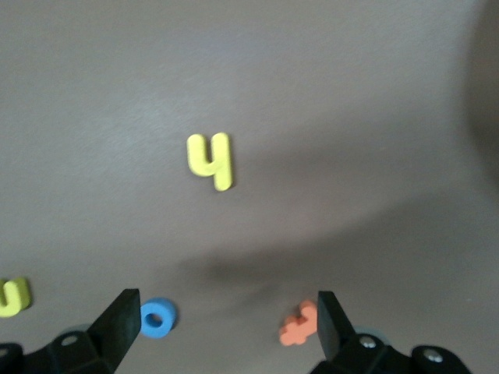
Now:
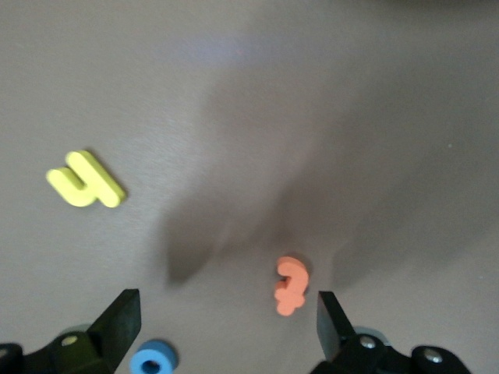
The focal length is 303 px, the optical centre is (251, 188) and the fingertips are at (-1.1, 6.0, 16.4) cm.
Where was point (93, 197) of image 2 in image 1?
[212, 173]
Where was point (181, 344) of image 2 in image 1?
[184, 307]
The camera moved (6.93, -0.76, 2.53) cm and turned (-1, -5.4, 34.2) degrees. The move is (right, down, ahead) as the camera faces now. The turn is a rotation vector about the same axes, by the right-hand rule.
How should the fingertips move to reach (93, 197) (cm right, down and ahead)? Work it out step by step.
Same point in image 1: (212, 173)
Lens distortion: small
Corrected for the turn = (212, 173) rotated by (1, 5.4, -34.2) degrees = (236, 184)
Disparity in x = 236 - 93 = 143 px
Pixels from centre = 236 - 251 = -15 px
Depth = (focal length * move right - pixels from centre * move ahead) / disparity = (303 * 6.93 - (-15) * 2.53) / 143 = (2099.79 - (-37.95)) / 143 = 2137.74 / 143 = 14.9 cm
Right of the camera = (x - centre x) * depth / focal length = (93 - 251) * 14.9 / 303 = -7.8 cm
Down from the camera = (y - centre y) * depth / focal length = (197 - 188) * 14.9 / 303 = 0.4 cm
From the fingertips = (right, down, depth) - fingertips = (-7.8, 0.4, 14.9) - (-1.1, 6.0, 16.4) = (-6.7, -5.6, -1.5) cm
Is that point where the fingertips would close? no
